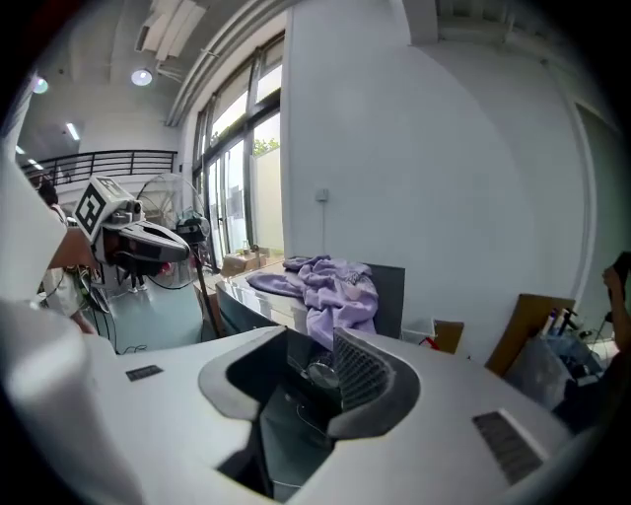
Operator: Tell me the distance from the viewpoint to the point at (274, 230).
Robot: 1.697 meters
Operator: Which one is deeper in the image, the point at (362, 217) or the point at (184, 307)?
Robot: the point at (184, 307)
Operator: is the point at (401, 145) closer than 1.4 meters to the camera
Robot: yes
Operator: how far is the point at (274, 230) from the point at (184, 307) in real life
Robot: 1.296 meters
